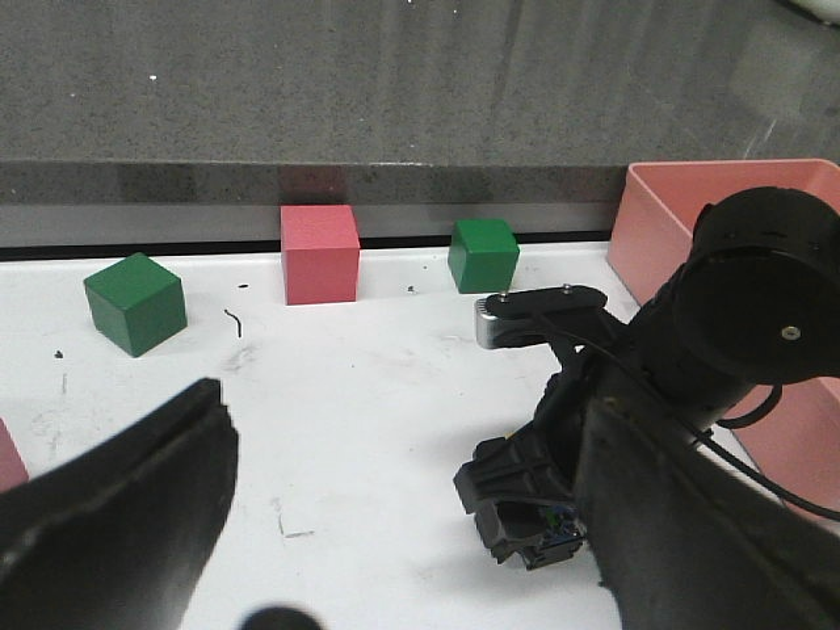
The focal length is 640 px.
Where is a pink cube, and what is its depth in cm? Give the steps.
Position in the image: (319, 236)
Edges: (319, 206), (322, 302)
Apparent span = sqrt((322 - 319)**2 + (302 - 206)**2) = 96 px
Actual span ~ 8.2 cm
Distance = focal length * actual span / apparent span = 640 * 8.2 / 96 = 54.7 cm
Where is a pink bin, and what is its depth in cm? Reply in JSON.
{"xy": [794, 445], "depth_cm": 43.5}
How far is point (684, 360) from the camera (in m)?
0.260
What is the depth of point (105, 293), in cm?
45.9
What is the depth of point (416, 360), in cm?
51.5
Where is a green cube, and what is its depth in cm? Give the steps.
Position in the image: (135, 295)
Edges: (95, 325), (181, 282)
Apparent span = sqrt((181 - 95)**2 + (325 - 282)**2) = 96 px
Actual span ~ 7.2 cm
Distance = focal length * actual span / apparent span = 640 * 7.2 / 96 = 48.0 cm
